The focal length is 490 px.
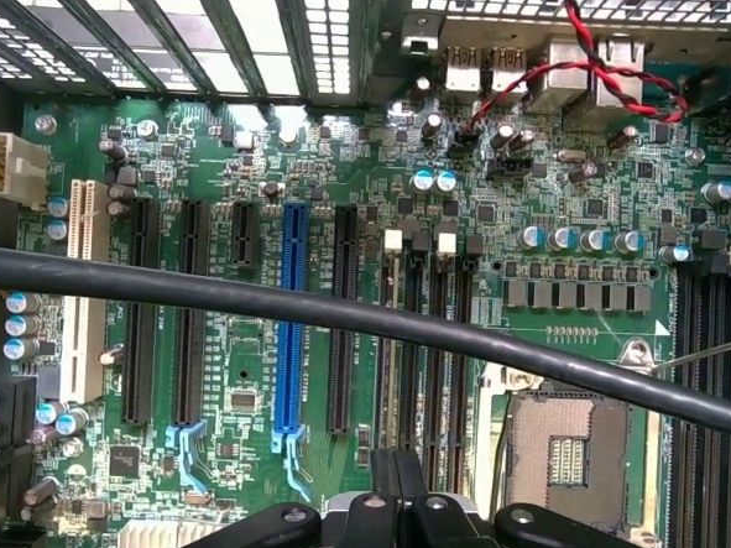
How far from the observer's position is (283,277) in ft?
0.631

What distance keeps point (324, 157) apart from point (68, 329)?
0.121 m

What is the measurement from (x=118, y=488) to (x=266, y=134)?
159 mm

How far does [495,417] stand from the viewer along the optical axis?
0.658 feet

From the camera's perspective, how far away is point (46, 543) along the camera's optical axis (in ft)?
0.637

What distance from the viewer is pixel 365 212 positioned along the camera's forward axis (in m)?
0.203

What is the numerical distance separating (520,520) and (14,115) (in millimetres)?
234

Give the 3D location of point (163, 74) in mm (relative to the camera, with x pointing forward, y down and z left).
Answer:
(183, -76, 77)

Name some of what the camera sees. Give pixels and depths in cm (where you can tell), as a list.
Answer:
- black cable (334, 309)
- CPU socket (574, 443): 20.1 cm

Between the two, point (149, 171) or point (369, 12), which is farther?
point (149, 171)

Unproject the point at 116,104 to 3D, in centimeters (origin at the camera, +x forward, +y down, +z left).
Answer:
(20.1, -7.1, 10.4)

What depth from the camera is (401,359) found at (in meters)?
0.200

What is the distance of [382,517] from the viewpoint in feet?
0.325

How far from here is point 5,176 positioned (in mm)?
174

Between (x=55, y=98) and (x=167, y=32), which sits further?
(x=55, y=98)

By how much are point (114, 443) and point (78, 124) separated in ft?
0.437

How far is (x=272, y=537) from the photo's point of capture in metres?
0.089
